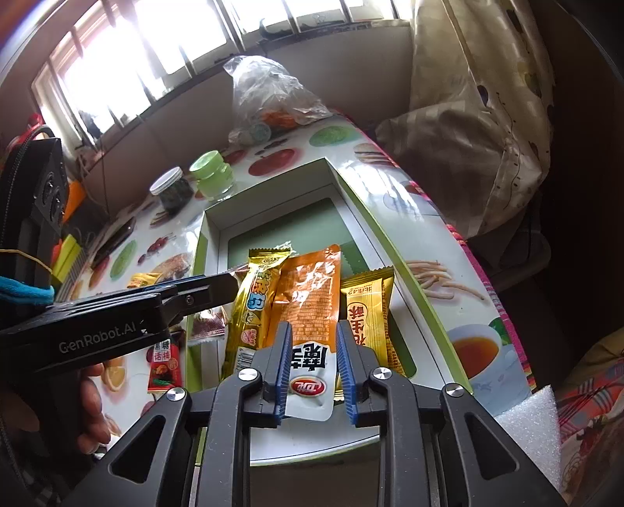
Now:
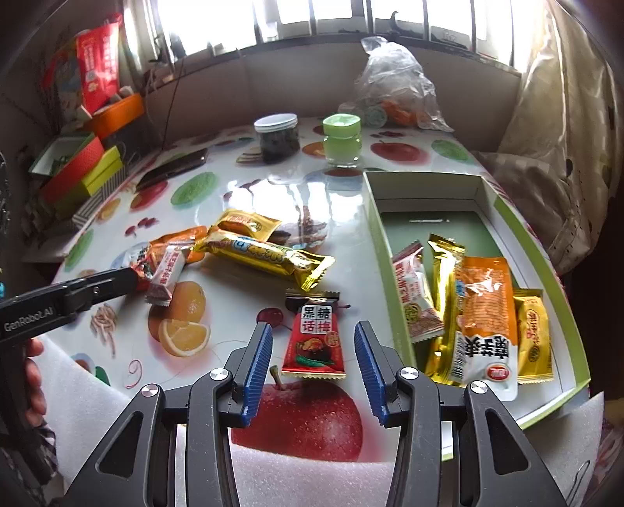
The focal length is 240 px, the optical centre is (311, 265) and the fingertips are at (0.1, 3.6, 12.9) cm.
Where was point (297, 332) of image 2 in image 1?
[152, 362]
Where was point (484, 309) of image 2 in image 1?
[297, 314]
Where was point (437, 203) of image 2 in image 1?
[291, 204]
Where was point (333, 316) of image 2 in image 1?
[172, 346]
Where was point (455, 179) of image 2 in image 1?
[302, 172]
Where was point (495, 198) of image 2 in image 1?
[338, 175]
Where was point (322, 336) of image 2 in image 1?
[166, 362]
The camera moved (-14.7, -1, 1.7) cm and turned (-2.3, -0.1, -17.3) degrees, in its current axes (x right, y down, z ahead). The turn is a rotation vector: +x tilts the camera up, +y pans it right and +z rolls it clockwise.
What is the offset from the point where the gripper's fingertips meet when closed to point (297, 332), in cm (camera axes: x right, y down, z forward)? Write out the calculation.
Match in image 1: (152, 362)
Lens distortion: too large to triangulate
Depth: about 14.9 cm
Right of the camera = (x - centre x) * depth / focal length = (297 - 311) * 14.9 / 240 = -0.9 cm
Down from the camera = (y - centre y) * depth / focal length = (332 - 265) * 14.9 / 240 = 4.2 cm
Offset = (right, down, depth) - fingertips = (-0.9, 4.2, 14.9) - (0.1, 3.6, 12.9) = (-1.0, 0.6, 2.0) cm
Between the fingers? no
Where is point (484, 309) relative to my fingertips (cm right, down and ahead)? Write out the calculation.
Match in image 1: (297, 314)
Lens distortion: too large to triangulate
Depth: about 14.2 cm
Right of the camera: about 12.9 cm
Down from the camera: about 3.2 cm
Offset = (right, down, depth) - fingertips = (12.9, 3.2, 14.2) - (0.1, 3.6, 12.9) = (12.8, -0.4, 1.3) cm
Between the fingers? no
